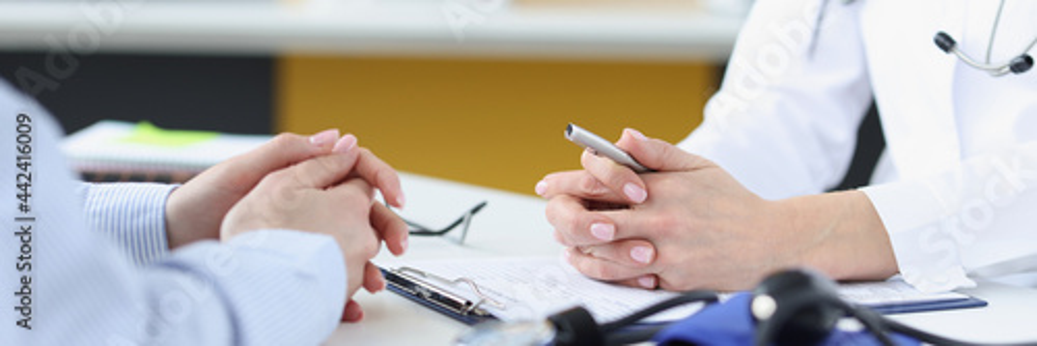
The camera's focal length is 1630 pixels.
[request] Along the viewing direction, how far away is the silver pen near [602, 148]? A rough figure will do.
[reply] Roughly 87 centimetres.
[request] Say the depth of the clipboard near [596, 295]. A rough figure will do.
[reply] The camera is 85 centimetres from the clipboard near [596, 295].
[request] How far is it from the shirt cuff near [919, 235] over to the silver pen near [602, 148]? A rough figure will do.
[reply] Approximately 19 centimetres.
